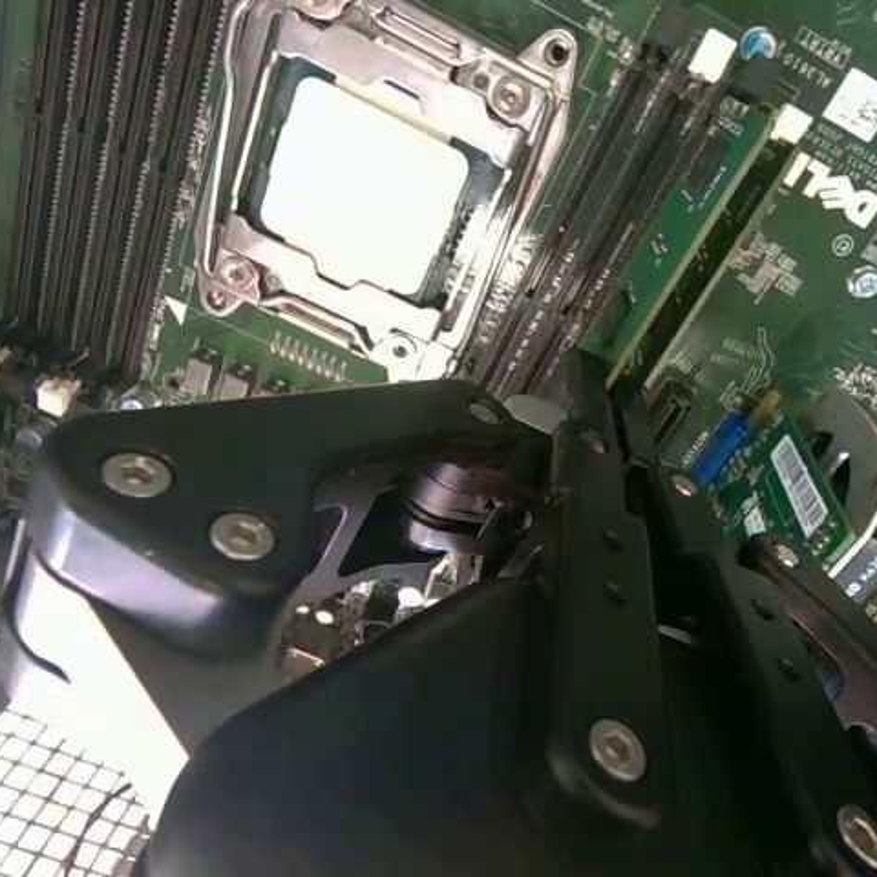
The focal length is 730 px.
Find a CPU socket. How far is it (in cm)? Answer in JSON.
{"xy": [388, 145], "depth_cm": 16.7}
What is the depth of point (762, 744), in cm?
7.5
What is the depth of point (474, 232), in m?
0.178
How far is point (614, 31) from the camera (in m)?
0.159
